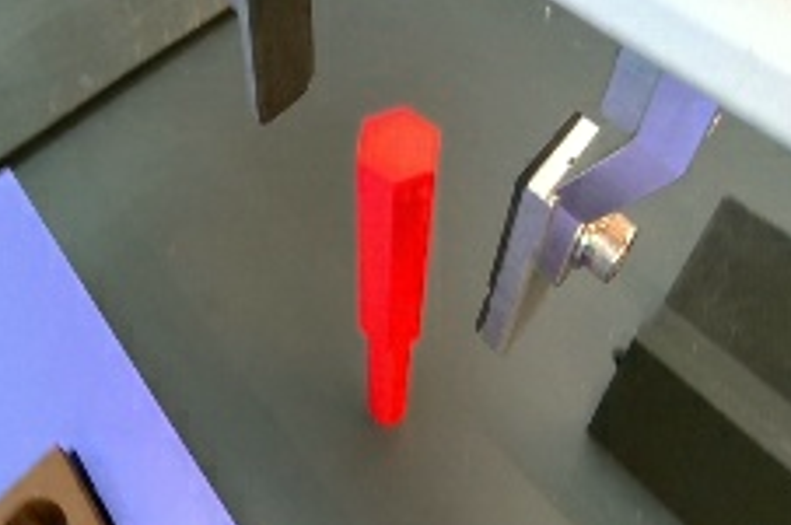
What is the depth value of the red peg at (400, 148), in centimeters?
Around 13.7 cm.
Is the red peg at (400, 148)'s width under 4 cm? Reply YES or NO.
YES.
